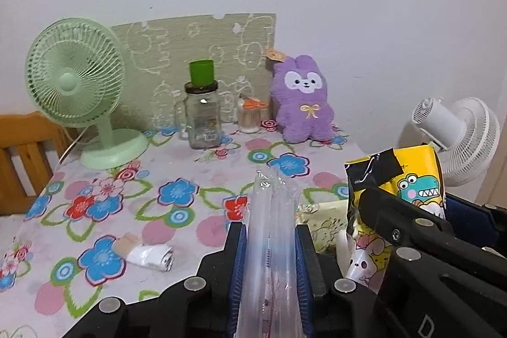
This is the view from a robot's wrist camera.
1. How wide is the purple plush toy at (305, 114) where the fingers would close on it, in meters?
0.117 meters.
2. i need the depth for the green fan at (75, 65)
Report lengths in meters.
0.377 meters.
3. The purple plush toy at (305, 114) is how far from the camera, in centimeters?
60.9 centimeters.
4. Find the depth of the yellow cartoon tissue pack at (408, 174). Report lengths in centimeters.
12.3 centimeters.
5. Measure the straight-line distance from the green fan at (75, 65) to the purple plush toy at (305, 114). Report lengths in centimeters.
47.5 centimeters.
